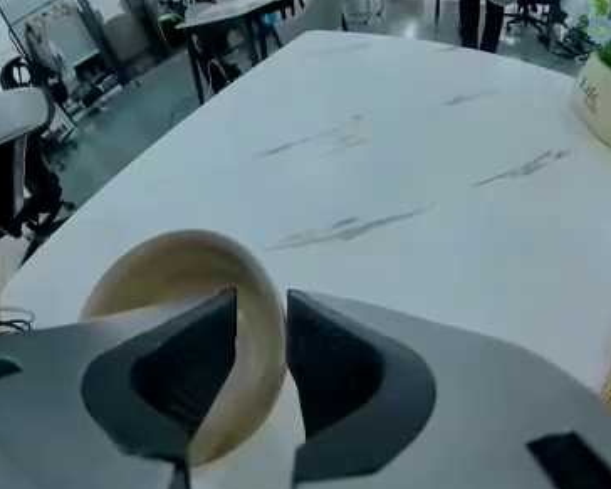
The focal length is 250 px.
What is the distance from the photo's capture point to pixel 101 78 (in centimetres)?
220.7

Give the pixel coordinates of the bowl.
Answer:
(160, 271)

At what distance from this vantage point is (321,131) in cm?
25.7

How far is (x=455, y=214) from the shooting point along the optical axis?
19.6 cm

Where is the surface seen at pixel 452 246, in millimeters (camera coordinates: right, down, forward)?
(110, 6, 185)

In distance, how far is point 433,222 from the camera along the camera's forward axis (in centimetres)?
19.6

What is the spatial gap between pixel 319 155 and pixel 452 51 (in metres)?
0.35

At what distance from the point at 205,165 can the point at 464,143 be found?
0.28 metres

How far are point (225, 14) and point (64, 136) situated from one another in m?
2.64

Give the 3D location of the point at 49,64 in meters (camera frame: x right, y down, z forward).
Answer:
(-2.770, -1.745, 1.411)

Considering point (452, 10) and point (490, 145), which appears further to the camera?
point (452, 10)

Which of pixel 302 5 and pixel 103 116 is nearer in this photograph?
pixel 302 5

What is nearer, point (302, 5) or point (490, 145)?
point (490, 145)

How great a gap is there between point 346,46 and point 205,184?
367mm

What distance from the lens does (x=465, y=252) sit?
0.18m

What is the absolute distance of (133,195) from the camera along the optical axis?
0.784 feet

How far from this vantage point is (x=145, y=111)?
77.50 inches

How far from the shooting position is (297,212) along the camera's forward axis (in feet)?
0.70
